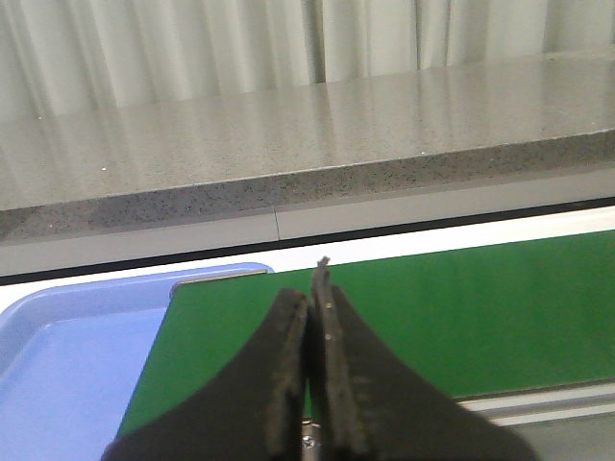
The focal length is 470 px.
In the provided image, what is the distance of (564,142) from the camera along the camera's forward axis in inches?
20.94

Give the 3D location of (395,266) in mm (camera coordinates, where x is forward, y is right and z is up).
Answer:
(371, 69, -45)

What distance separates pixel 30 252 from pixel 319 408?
1.863 ft

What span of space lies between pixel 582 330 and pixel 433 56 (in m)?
0.816

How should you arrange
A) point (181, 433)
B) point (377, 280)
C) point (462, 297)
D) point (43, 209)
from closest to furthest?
point (181, 433)
point (462, 297)
point (377, 280)
point (43, 209)

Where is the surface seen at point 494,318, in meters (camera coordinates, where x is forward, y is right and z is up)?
(0.301, 0.118, -0.069)

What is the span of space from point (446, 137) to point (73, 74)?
2.578 feet

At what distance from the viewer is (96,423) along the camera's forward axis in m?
0.349

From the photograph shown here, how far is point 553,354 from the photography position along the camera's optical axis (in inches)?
10.47

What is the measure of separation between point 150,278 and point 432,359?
30.7 cm

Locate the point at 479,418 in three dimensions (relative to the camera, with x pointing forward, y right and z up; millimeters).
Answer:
(64, 23, -28)

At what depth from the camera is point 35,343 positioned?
1.457ft

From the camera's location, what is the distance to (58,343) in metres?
0.441

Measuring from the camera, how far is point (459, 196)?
1.832 ft

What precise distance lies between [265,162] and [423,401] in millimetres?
511

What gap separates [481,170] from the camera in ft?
1.772

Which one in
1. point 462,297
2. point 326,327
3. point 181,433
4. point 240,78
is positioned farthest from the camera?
point 240,78

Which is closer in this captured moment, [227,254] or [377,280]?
[377,280]

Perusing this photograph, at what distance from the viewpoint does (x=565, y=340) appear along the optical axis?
10.82 inches

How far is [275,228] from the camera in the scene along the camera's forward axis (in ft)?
1.840

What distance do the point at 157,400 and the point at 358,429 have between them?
0.251 metres

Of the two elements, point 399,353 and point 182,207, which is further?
point 182,207

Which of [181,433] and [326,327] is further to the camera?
[326,327]
